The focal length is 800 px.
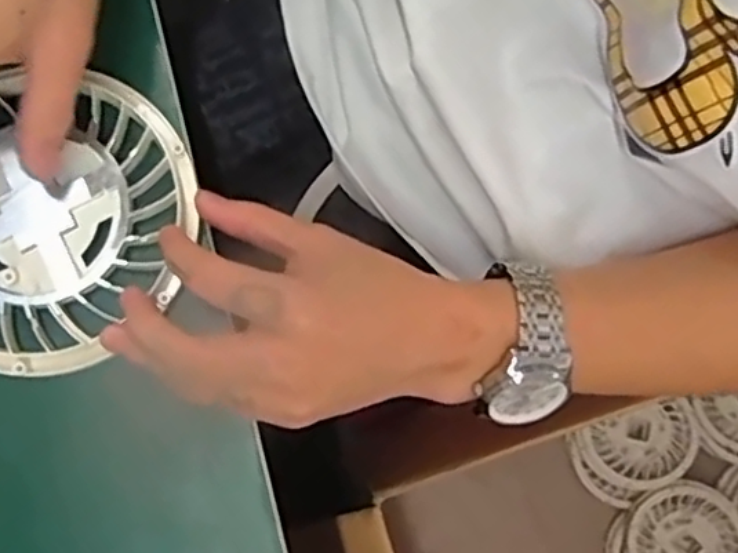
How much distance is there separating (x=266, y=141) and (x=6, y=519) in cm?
23.1

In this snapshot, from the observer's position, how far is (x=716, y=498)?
103.8 cm

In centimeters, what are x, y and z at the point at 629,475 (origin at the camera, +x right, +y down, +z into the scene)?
(31.7, 24.8, 105.4)

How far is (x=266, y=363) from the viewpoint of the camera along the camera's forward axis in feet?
0.956

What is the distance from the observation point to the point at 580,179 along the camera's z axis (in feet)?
1.350

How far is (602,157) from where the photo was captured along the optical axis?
1.354 ft

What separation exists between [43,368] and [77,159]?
0.091 meters

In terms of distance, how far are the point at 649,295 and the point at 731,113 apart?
105 mm

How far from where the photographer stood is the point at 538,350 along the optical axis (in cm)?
34.5

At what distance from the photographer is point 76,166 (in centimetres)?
33.3

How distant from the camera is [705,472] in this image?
3.592ft

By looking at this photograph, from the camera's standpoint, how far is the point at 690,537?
3.423 ft

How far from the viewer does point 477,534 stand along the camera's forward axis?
1.058 metres

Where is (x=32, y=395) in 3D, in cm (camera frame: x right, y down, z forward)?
(-14.8, 5.2, 33.5)

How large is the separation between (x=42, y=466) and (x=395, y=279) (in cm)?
17.2

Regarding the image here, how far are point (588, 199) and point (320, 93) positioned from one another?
0.508 ft

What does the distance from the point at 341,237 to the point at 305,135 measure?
129mm

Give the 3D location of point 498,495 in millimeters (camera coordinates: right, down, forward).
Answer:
(160, 284, 1071)
